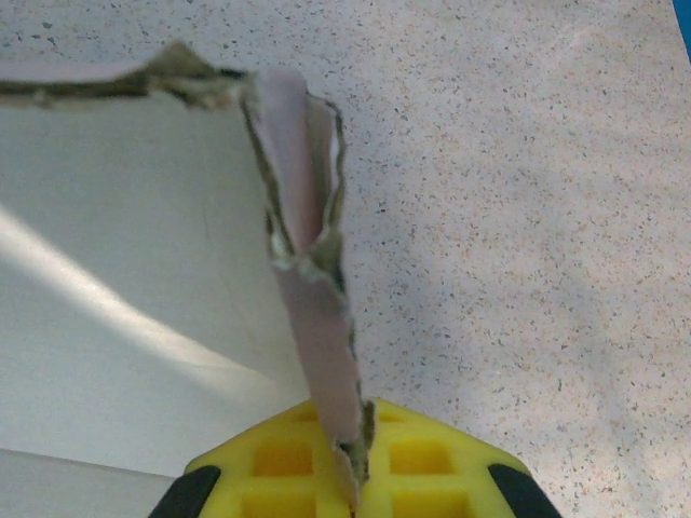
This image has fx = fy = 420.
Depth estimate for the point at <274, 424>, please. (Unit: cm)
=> 7.7
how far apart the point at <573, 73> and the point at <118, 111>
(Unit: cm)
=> 33.6
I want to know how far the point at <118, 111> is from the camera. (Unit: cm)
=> 25.2
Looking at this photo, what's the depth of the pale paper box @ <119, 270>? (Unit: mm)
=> 209
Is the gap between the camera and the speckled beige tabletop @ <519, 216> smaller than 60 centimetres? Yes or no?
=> yes
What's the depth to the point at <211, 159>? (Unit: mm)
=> 256
